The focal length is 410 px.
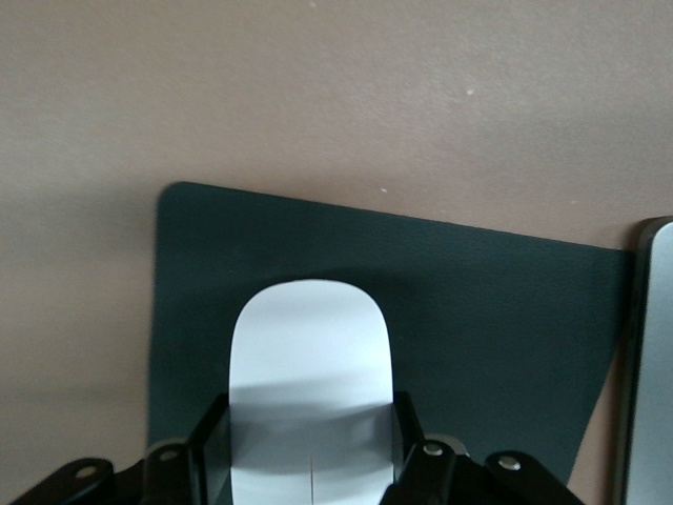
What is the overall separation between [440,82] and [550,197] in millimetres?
66

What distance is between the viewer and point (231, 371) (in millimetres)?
142

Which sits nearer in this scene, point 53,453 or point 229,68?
point 229,68

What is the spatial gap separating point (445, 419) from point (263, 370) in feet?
0.325

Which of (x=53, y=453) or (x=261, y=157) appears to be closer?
(x=261, y=157)

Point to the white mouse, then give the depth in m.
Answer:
[311,347], 0.142 m

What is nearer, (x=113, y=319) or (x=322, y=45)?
(x=322, y=45)

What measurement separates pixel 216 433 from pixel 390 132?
12.5 cm

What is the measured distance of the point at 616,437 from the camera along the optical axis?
19.6 centimetres

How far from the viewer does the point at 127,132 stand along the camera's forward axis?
157 mm

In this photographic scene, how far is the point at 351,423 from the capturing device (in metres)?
0.144

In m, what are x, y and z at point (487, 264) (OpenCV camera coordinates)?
(0.063, 0.003, 0.174)

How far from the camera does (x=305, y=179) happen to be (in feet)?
0.535

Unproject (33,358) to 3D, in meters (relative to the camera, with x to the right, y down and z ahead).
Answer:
(-0.136, 0.045, 0.179)

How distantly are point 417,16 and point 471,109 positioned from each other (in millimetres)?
40

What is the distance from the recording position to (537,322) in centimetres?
18.1

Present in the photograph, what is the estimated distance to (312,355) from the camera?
14.2 centimetres

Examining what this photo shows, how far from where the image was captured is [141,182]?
16.2 centimetres
